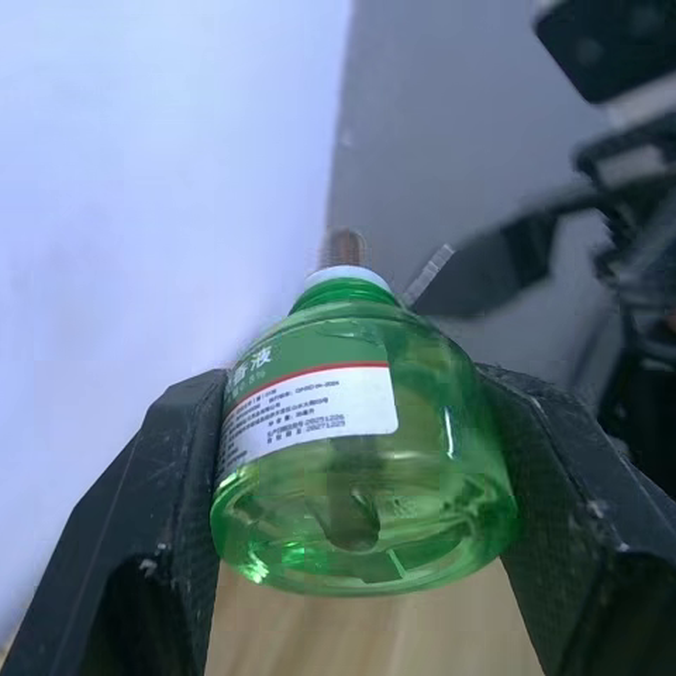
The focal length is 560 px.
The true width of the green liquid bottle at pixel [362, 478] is 3.8 centimetres.
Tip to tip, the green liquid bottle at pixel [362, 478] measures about 5.9 centimetres.
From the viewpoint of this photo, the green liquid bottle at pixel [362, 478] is 6.8 centimetres away.
